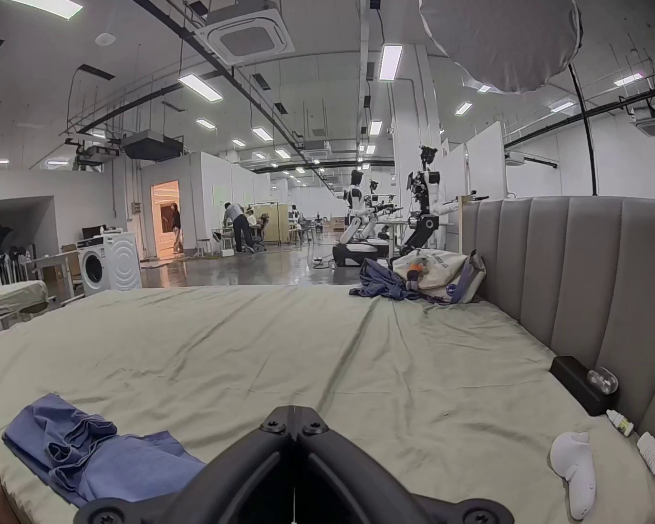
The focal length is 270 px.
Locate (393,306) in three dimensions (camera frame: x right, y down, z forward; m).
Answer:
(0.216, 0.139, 0.862)

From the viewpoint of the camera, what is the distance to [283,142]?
798.8 centimetres

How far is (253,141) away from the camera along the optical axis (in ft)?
25.55

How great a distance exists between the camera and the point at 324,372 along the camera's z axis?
47.4cm

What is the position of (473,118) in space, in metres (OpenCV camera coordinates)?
(4.380, -4.337, 6.761)

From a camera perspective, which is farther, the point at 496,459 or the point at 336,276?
the point at 336,276

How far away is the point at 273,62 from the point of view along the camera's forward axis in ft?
18.66

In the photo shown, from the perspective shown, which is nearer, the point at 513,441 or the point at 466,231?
the point at 513,441

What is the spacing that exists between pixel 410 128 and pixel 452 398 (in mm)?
6617

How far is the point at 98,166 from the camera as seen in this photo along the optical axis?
5807 millimetres

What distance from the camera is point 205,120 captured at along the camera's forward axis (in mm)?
6736

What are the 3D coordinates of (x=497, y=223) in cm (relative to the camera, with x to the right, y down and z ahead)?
(55.3, -14.0, 78.1)

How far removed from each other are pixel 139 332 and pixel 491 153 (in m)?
3.21

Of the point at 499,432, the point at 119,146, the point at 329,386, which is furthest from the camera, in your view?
the point at 119,146

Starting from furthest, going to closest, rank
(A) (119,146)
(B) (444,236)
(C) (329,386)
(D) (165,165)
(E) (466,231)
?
(D) (165,165)
(A) (119,146)
(B) (444,236)
(E) (466,231)
(C) (329,386)

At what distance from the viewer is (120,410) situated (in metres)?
0.31

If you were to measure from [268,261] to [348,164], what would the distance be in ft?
13.35

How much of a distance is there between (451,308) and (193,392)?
29.57 inches

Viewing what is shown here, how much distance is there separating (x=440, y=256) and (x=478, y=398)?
693 mm

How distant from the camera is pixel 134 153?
584.9 cm

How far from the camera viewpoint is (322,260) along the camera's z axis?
4812 mm

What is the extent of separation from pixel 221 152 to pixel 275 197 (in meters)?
2.28

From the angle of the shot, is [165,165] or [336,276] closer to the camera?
[336,276]
